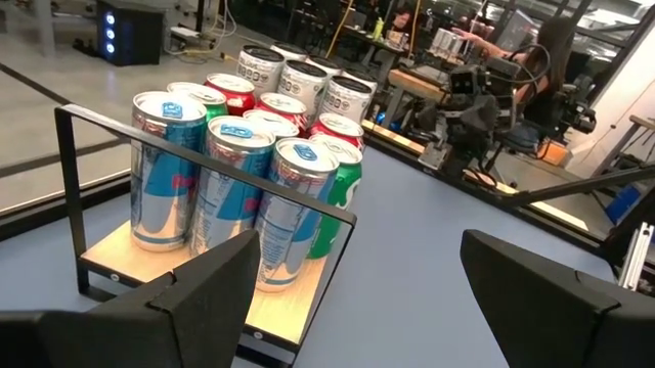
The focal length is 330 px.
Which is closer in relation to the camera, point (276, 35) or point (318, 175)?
point (318, 175)

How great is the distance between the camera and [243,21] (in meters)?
4.548

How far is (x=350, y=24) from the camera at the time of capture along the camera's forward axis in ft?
12.420

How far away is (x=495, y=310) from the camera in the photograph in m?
0.088

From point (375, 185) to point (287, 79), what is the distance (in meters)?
0.321

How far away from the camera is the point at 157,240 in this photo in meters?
0.287

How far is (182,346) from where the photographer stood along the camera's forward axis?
0.062 m

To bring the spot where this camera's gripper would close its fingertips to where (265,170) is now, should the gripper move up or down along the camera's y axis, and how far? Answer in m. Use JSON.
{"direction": "up", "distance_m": 0.032}

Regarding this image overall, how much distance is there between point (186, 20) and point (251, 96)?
4.035m

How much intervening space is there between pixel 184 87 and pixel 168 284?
306 mm

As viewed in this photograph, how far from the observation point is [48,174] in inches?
58.34

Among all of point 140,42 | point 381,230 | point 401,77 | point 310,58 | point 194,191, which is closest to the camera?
point 194,191

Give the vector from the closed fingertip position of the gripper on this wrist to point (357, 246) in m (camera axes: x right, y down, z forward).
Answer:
(0.029, 0.068, 0.371)

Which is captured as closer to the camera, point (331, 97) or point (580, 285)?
point (580, 285)

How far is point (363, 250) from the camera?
476 millimetres

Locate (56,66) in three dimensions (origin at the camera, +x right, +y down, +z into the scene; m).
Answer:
(-1.877, -0.821, 2.247)

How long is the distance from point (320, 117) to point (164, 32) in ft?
9.766

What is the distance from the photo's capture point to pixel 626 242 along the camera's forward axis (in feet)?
2.196

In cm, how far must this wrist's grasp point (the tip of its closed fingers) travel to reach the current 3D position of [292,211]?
15.0

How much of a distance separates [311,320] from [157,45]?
302.4cm

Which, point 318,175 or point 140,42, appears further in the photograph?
point 140,42

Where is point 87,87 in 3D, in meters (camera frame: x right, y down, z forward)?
(-1.590, -0.650, 2.145)

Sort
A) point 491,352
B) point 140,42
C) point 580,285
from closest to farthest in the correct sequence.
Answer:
point 580,285 → point 491,352 → point 140,42

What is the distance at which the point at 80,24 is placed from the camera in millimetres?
2495

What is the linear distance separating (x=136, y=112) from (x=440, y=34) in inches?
98.43

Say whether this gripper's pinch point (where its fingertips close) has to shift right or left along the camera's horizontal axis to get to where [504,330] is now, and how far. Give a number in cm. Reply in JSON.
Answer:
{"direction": "right", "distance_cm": 3.5}

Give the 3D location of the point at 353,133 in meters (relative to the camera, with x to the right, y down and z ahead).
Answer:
(0.026, -0.059, 0.370)
